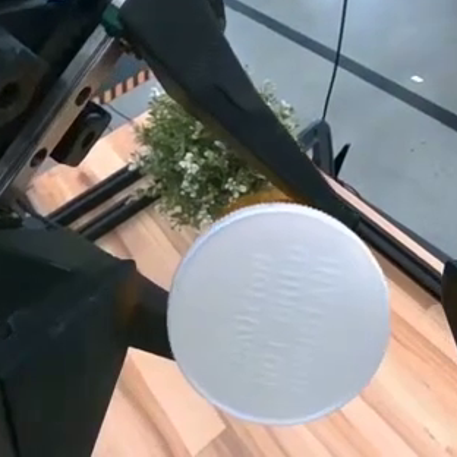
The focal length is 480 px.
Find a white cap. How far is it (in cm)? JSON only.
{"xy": [277, 298], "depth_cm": 9.8}
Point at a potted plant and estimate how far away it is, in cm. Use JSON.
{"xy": [202, 179], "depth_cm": 46.5}
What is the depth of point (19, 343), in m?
0.067
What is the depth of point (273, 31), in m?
2.441
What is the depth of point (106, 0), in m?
0.121
